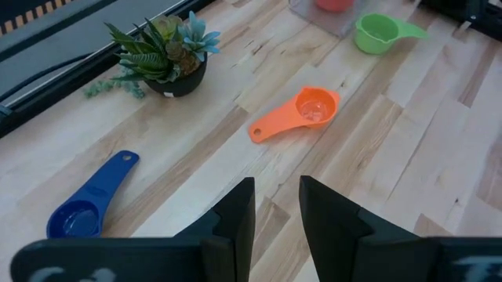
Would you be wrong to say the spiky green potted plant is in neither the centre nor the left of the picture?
yes
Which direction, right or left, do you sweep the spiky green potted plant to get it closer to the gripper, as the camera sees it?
right
